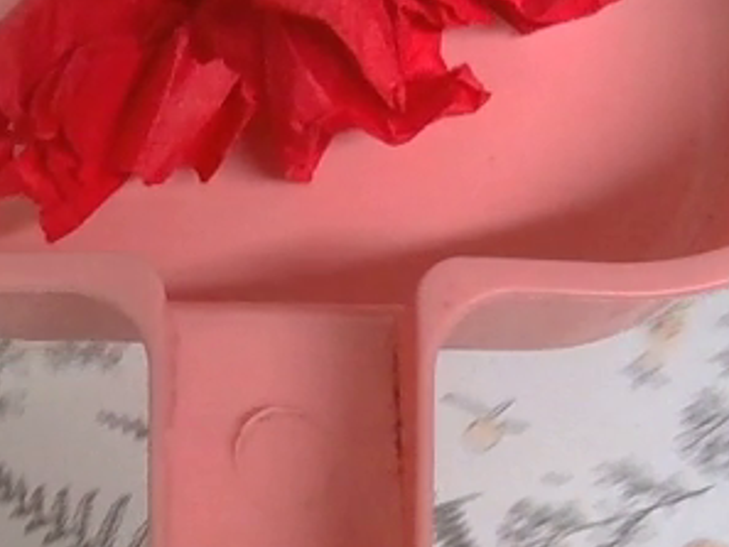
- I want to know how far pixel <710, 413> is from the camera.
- Maybe 0.264 metres.
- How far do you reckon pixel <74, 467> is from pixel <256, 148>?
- Roughly 0.127 metres.
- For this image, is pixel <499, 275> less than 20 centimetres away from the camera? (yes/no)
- yes
